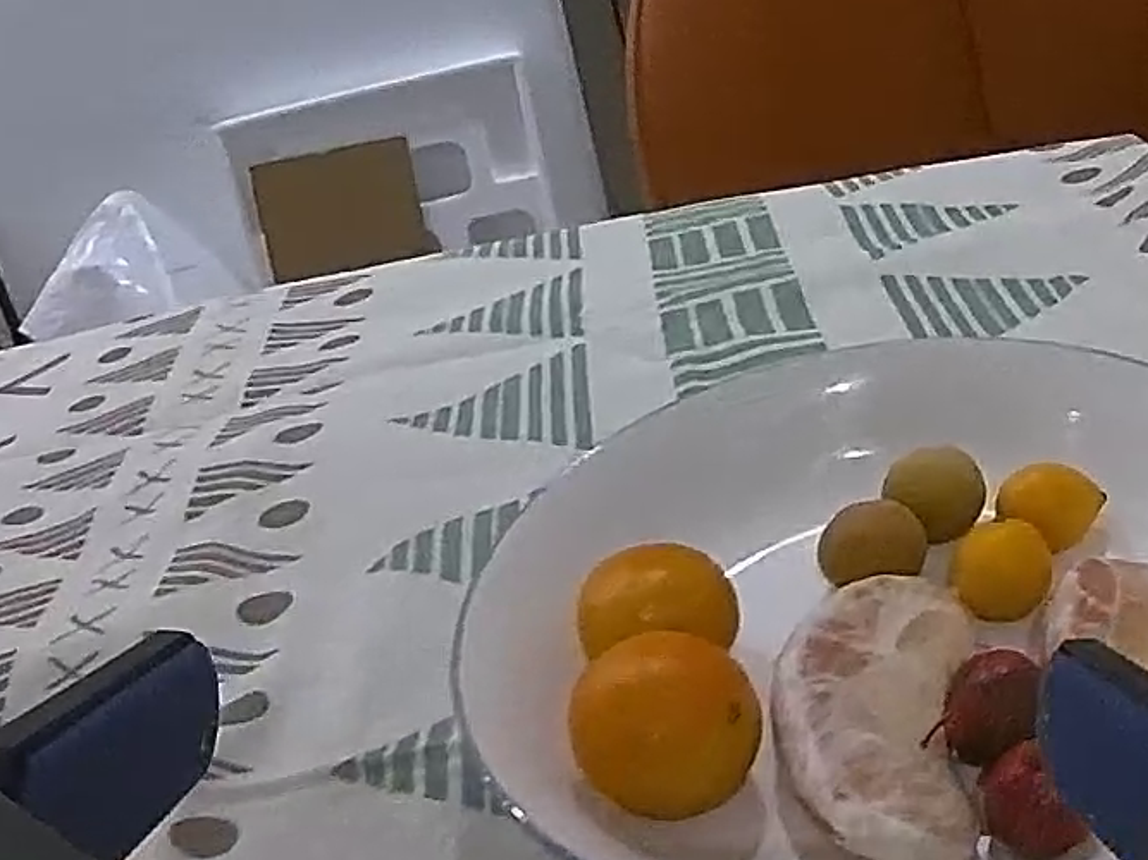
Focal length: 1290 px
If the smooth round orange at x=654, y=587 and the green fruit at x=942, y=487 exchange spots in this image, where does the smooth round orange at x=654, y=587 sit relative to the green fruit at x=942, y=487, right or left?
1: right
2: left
1
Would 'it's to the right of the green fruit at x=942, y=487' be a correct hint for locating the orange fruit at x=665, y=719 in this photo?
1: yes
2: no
2
